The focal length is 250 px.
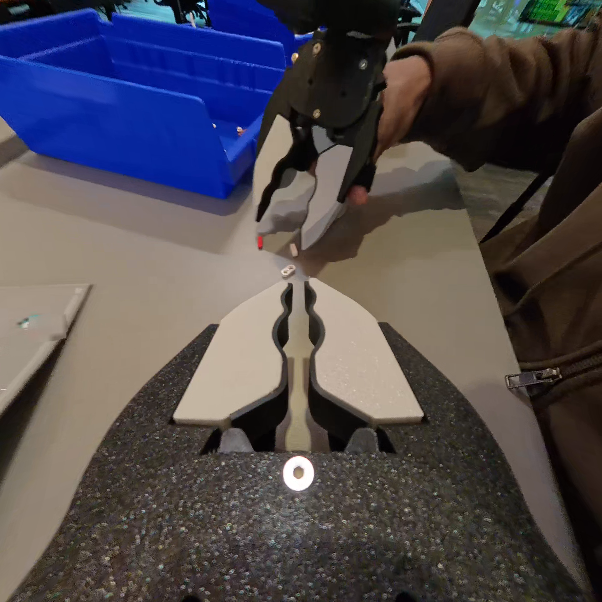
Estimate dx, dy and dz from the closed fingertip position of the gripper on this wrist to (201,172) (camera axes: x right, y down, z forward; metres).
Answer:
(-0.106, -0.129, 0.127)

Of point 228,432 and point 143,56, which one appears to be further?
point 143,56

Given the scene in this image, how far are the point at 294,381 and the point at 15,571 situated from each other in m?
0.165

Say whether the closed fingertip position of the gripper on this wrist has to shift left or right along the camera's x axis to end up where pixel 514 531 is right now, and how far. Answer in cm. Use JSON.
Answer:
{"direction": "right", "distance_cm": 3.9}

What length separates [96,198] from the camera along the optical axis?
0.284 meters

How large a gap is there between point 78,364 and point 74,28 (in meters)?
0.454

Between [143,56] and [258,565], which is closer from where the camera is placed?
[258,565]

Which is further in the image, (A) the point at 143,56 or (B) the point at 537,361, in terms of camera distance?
(A) the point at 143,56

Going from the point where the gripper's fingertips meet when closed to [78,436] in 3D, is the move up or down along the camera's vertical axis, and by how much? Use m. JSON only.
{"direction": "down", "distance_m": 0.093}

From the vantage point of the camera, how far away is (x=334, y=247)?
26.8 centimetres

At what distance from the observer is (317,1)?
117 mm

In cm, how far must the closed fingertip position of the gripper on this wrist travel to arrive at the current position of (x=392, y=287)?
13.3

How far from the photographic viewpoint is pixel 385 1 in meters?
0.153

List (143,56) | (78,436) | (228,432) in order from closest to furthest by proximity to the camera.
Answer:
(228,432), (78,436), (143,56)

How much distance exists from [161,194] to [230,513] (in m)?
0.337

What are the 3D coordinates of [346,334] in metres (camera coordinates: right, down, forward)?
(0.016, 0.012, 0.090)

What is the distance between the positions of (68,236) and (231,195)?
169 mm

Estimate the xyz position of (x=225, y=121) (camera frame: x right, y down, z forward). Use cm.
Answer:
(-12.0, -28.6, 40.3)

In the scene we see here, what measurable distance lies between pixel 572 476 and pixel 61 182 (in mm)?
533

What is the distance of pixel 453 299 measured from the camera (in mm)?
240

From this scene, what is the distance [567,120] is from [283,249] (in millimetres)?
324

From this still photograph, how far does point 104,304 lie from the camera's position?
0.210 metres

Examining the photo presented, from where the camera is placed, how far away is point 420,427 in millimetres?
62

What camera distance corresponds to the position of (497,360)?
208 millimetres

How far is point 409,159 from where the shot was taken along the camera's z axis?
15.21 inches

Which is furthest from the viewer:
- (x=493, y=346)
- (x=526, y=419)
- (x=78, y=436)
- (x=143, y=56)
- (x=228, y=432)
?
(x=143, y=56)

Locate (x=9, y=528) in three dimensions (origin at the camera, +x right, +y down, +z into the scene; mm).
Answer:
(-152, 118, 131)
